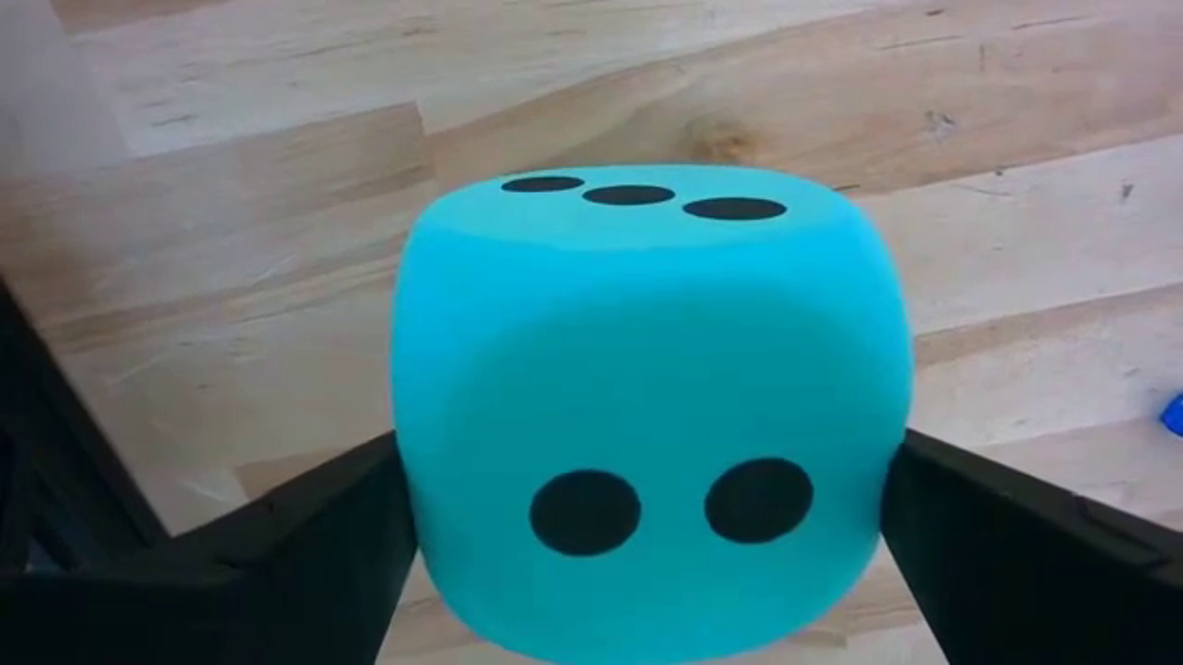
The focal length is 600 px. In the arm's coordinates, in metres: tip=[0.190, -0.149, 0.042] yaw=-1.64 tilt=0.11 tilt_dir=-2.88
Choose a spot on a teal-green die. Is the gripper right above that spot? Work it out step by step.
Teal-green die: at (647, 396)
Spot straight below the gripper: (652, 441)
Gap right in the image ≈ -0.004 m
Gap up in the image ≈ 0.023 m
Image right, in the arm's axes = (cos(yaw), sin(yaw)) = (cos(-1.64), sin(-1.64)) = (-0.069, -0.998)
Image up, in the arm's axes = (-sin(yaw), cos(yaw)) = (0.998, -0.069)
Move = gap right × image right + gap up × image up = -0.004 × (-0.069, -0.998) + 0.023 × (0.998, -0.069) = (0.023, 0.002) m
Goal = tip + move = (0.190, -0.149) + (0.023, 0.002) = (0.213, -0.147) m
Distance to move = √(0.023² + 0.002²) = 0.023 m
Lined up (within 0.02 m)? 0.023 ≥ 0.02, so no
